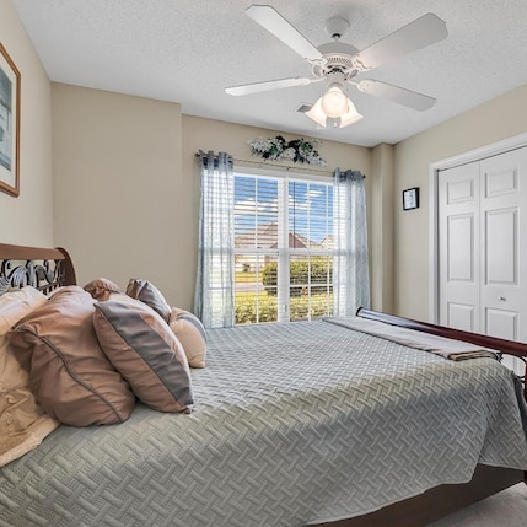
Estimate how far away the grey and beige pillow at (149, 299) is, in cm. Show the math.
Endpoints: (128, 281), (172, 312)
Physical size ≈ 28.6 cm
Size in the image = sqrt((172 - 128)^2 + (312 - 281)^2) = 54 px
Focal length ≈ 370 px
Distance = focal length * physical size / size in the image = 370 * 28.6 / 54 = 196.0 cm
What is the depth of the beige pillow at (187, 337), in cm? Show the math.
Endpoints: (173, 307), (203, 367)
Physical size ≈ 32.1 cm
Size in the image = sqrt((203 - 173)^2 + (367 - 307)^2) = 67 px
Distance = focal length * physical size / size in the image = 370 * 32.1 / 67 = 177.3 cm
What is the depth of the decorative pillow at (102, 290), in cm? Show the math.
Endpoints: (83, 289), (120, 289)
Physical size ≈ 18.6 cm
Size in the image = 120 - 83 = 37 px
Distance = focal length * physical size / size in the image = 370 * 18.6 / 37 = 186.0 cm
